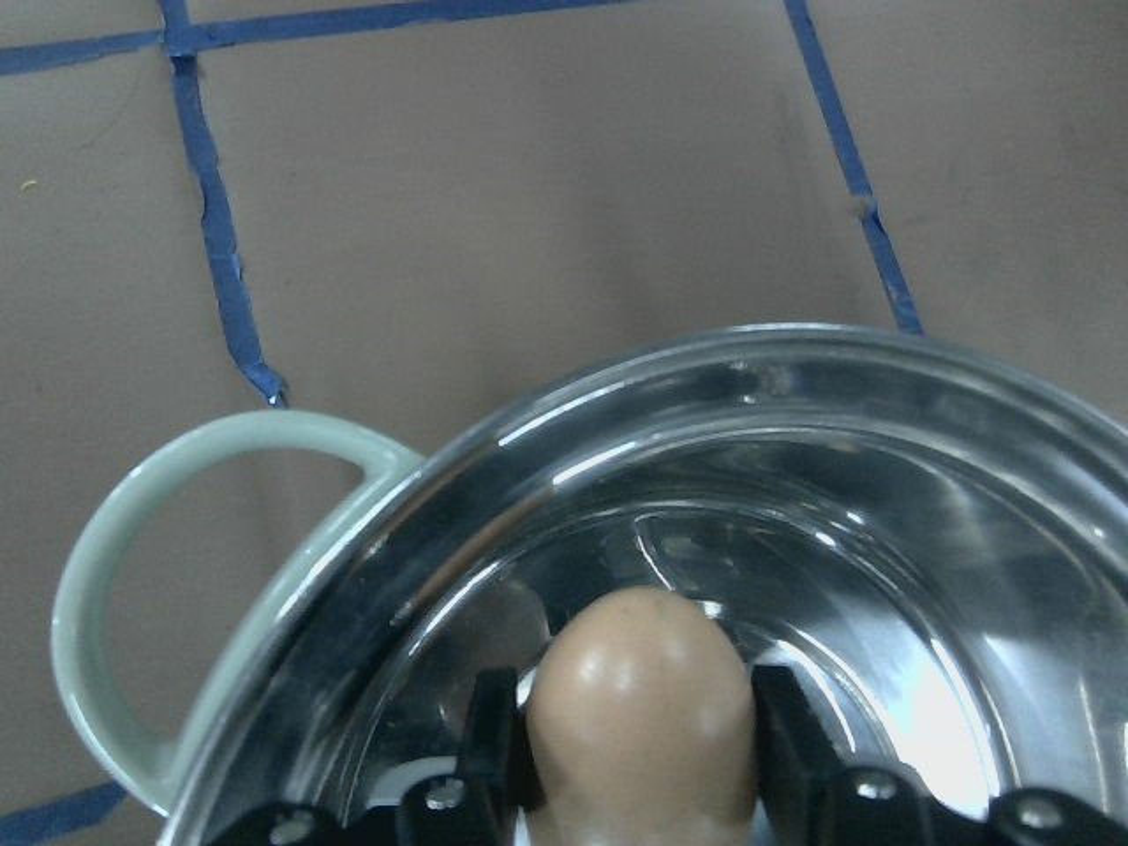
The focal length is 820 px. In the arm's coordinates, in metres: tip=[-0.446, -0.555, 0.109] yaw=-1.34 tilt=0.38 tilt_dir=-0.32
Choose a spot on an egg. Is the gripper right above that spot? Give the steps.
Egg: pixel (640, 712)
Going straight down, the gripper lands at: (631, 718)
Gap right in the picture ≈ -0.006 m
Gap up in the picture ≈ 0.005 m
Picture right, in the arm's axes = (cos(yaw), sin(yaw)) = (cos(-1.34), sin(-1.34)) = (0.229, -0.973)
Picture up, in the arm's axes = (-sin(yaw), cos(yaw)) = (0.973, 0.229)
Move = gap right × picture right + gap up × picture up = -0.006 × (0.229, -0.973) + 0.005 × (0.973, 0.229) = (0.003, 0.007) m
Target = tip + move = (-0.446, -0.555) + (0.003, 0.007) = (-0.443, -0.548) m
Distance to move = √(0.003² + 0.007²) = 0.008 m
Lined up (within 0.02 m)? 0.008 < 0.02, so yes
